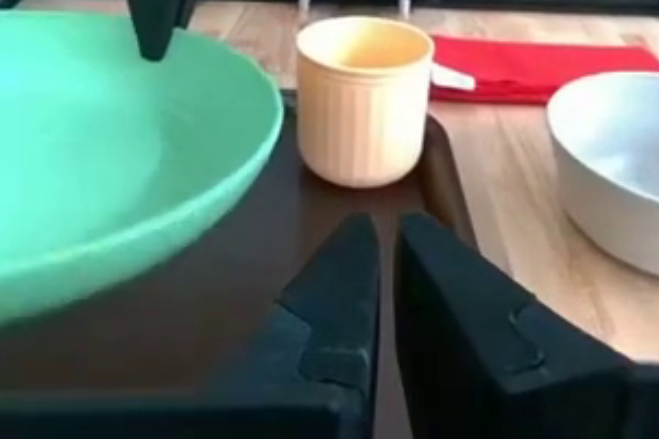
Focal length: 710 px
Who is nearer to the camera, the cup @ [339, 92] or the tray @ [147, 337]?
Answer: The tray.
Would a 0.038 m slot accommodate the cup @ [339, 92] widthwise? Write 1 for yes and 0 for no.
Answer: 0
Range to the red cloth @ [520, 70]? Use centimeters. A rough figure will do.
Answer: 62 cm.
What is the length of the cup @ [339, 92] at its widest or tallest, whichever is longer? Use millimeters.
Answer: 113 mm.
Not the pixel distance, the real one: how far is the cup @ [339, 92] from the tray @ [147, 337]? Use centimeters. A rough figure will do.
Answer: 17 cm.
